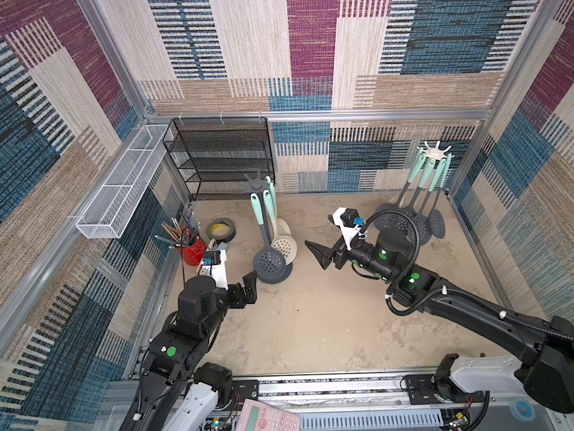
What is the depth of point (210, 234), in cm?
107.9
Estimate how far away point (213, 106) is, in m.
0.936
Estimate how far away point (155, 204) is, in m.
1.024
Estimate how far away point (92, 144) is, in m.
0.726
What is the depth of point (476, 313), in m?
0.476
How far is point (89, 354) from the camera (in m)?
0.710
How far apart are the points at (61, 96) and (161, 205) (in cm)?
48.2
